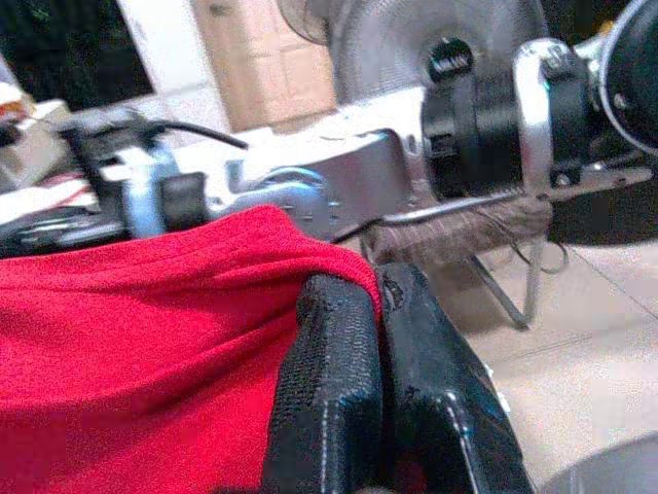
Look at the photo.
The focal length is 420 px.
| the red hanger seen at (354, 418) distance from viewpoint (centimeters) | Red hanger not visible |
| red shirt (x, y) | (155, 341) |
